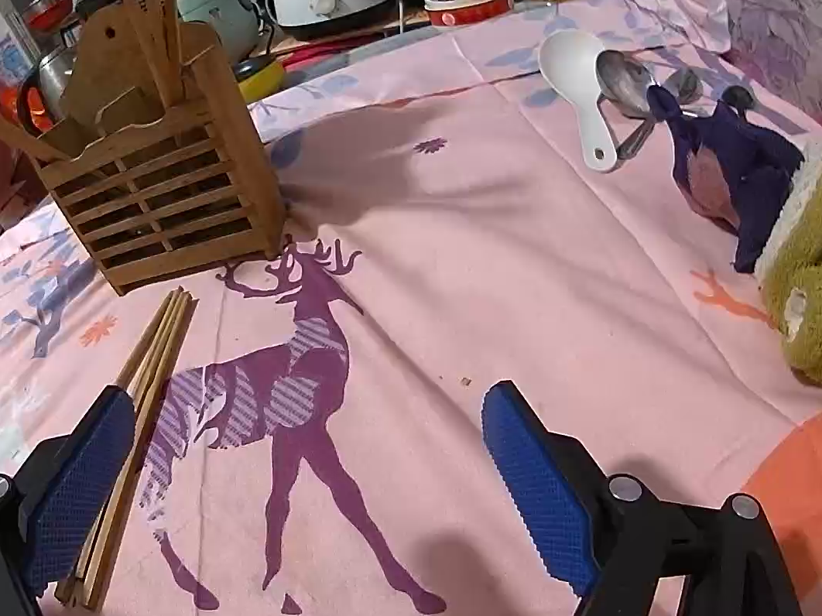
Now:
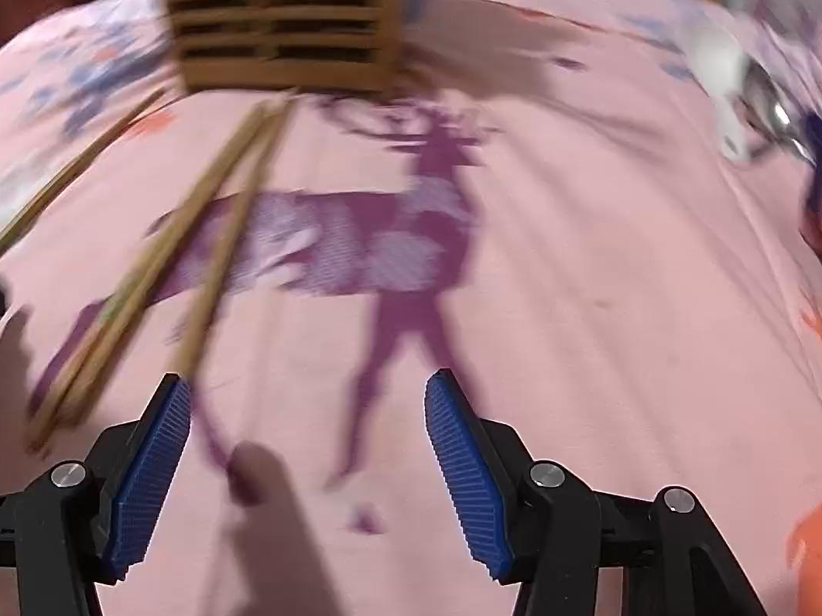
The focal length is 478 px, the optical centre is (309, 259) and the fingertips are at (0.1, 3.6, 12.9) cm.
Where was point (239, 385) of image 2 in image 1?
[190, 527]
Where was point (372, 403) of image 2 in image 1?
[283, 519]
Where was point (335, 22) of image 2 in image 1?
[210, 204]
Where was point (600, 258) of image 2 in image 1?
[462, 338]
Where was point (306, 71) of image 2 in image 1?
[204, 251]
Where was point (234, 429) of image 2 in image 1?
[191, 559]
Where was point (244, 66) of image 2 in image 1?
[155, 261]
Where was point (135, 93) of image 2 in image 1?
[81, 303]
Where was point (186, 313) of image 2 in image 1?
[147, 483]
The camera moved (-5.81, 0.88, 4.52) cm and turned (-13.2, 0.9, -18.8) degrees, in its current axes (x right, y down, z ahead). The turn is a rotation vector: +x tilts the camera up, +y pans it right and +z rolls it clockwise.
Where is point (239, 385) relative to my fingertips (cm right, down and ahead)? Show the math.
In image 1: (190, 527)
Lens distortion: too large to triangulate
Estimated depth: about 14.9 cm
Right of the camera: about -2.3 cm
Down from the camera: about 4.1 cm
Offset = (right, down, depth) - fingertips = (-2.3, 4.1, 14.9) - (0.1, 3.6, 12.9) = (-2.4, 0.5, 2.0) cm
Would closing now pinch that exact spot? no
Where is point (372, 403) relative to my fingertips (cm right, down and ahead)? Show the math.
In image 1: (283, 519)
Lens distortion: too large to triangulate
Estimated depth: about 13.9 cm
Right of the camera: about 1.9 cm
Down from the camera: about 4.4 cm
Offset = (right, down, depth) - fingertips = (1.9, 4.4, 13.9) - (0.1, 3.6, 12.9) = (1.8, 0.8, 1.0) cm
Would closing now pinch that exact spot? maybe
